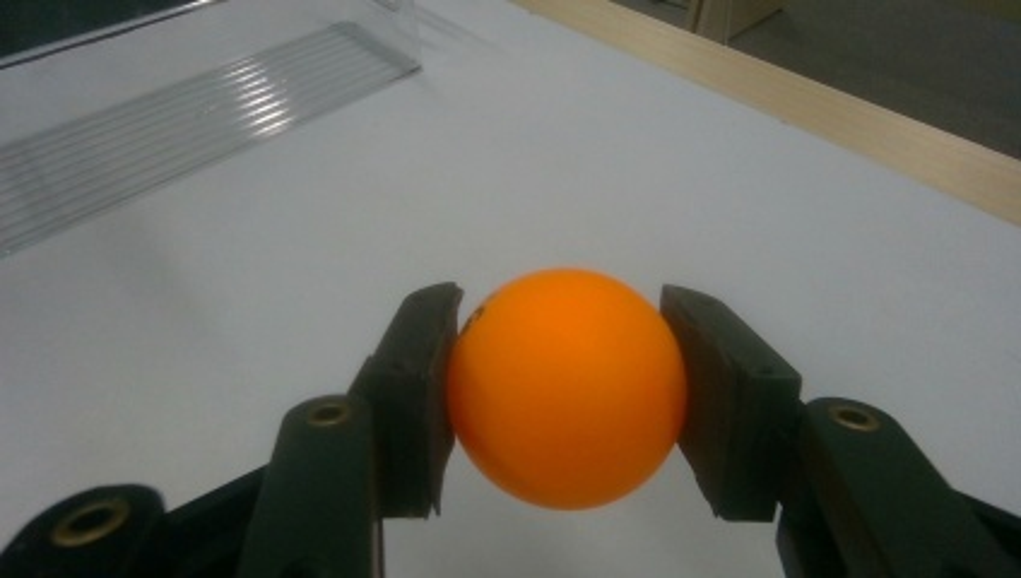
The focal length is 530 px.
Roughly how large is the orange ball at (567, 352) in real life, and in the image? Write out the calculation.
Actual size ≈ 3.6 cm
Opposite edges: (567, 270), (567, 506)
Apparent size = 506 - 270 = 236 px
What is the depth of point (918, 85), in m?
1.513
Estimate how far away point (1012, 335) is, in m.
0.203
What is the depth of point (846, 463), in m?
0.057
